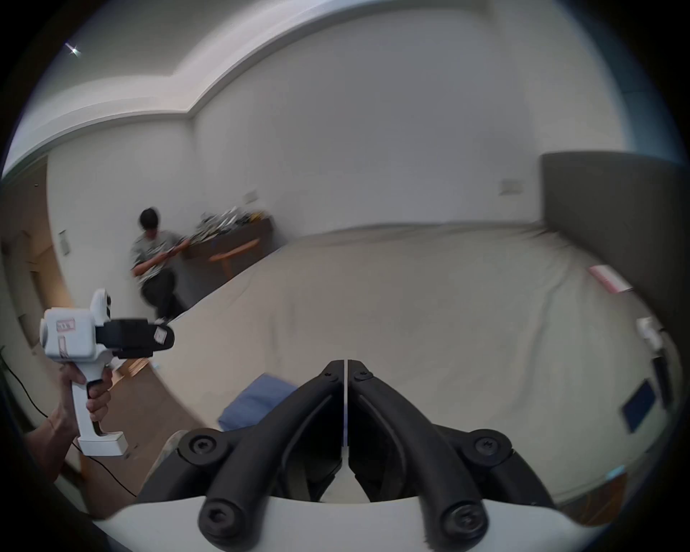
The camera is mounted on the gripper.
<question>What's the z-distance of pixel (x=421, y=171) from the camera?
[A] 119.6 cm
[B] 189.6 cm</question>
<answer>A</answer>
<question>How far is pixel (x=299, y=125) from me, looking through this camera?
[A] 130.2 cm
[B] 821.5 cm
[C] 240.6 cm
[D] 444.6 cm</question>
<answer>A</answer>
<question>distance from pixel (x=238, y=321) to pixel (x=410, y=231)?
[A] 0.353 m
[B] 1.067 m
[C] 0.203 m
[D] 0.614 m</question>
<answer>B</answer>
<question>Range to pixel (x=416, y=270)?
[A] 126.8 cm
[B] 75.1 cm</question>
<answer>B</answer>
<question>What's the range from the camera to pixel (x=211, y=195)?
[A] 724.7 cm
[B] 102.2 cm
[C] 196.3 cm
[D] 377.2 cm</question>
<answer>C</answer>
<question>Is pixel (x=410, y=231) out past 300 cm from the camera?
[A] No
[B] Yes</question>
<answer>A</answer>
